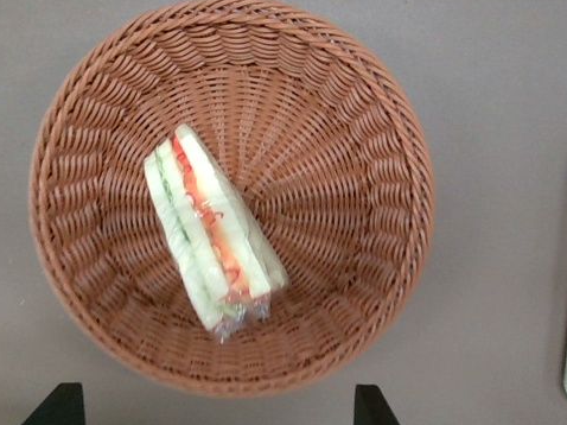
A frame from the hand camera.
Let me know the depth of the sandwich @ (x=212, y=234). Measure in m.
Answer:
Maybe 0.289 m.
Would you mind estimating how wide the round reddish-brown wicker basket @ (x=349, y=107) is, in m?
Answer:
Close to 0.290 m.
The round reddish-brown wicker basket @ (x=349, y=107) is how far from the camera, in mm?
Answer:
337 mm from the camera.
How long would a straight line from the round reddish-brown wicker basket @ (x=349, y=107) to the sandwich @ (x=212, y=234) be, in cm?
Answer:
I get 14.2 cm.
